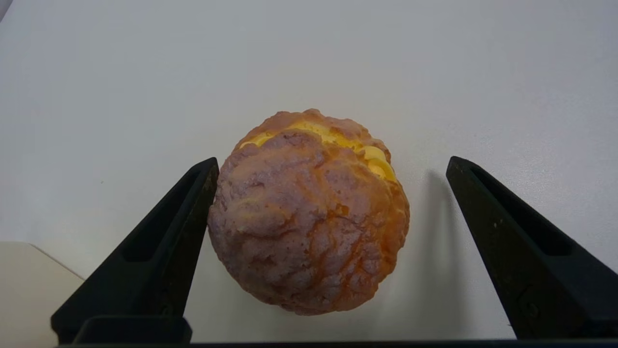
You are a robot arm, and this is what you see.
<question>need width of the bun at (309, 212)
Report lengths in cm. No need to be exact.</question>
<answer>6</answer>
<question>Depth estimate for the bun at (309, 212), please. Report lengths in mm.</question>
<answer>84</answer>
